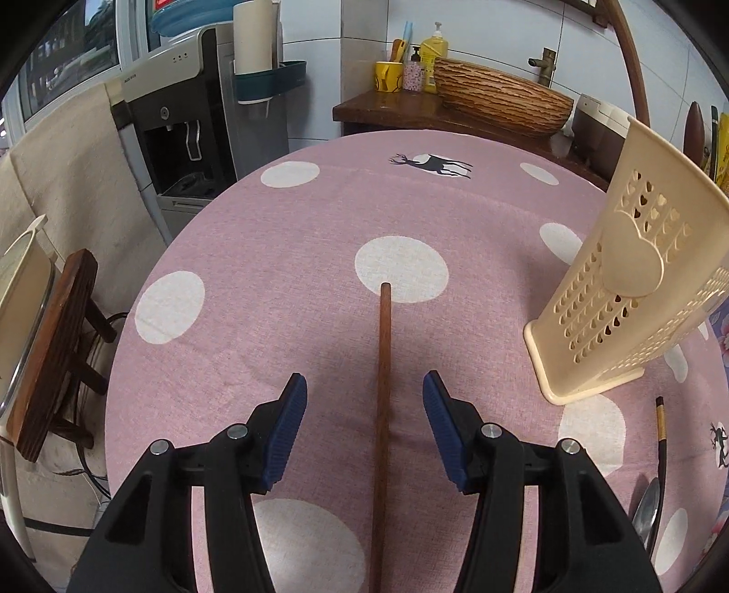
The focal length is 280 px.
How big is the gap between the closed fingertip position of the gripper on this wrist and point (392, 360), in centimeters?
3.3

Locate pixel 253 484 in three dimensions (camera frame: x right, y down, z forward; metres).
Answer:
(-0.030, 0.048, 0.060)

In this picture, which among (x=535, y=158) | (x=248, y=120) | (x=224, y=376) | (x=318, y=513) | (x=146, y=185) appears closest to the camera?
(x=318, y=513)

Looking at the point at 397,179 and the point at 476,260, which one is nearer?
the point at 476,260

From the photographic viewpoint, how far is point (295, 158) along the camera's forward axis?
0.320 metres

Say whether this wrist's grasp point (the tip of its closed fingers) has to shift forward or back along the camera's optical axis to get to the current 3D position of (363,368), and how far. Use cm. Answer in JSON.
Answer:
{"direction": "forward", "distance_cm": 2.6}

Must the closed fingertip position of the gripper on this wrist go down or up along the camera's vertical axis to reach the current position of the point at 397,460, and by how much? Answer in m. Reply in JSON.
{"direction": "down", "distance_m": 0.043}

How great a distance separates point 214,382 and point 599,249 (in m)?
0.222

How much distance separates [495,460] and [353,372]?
103 mm

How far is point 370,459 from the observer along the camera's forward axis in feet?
0.411

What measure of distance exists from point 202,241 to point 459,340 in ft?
0.755

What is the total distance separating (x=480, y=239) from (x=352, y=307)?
135mm

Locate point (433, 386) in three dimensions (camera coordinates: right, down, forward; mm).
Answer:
(26, 30, 101)

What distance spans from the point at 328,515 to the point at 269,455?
0.071m

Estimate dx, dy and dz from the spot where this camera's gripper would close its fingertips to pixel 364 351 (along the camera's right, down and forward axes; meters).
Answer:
(0.000, -0.008, 0.032)

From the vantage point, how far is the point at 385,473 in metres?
0.121

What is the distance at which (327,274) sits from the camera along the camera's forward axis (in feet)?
0.649

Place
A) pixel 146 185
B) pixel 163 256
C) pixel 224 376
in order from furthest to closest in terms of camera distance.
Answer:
pixel 146 185 > pixel 163 256 > pixel 224 376

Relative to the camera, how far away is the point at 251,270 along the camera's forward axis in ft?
0.656

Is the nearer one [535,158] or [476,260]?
[476,260]

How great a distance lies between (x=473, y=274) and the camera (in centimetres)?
20.3

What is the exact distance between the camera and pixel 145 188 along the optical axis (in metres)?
0.558

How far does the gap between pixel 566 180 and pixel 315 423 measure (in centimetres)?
51.1

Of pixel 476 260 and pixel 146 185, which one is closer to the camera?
pixel 476 260

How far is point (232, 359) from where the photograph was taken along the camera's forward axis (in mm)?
155

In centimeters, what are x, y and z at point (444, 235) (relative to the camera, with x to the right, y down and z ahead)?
(6.8, -6.1, 23.0)

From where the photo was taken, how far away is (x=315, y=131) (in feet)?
2.123
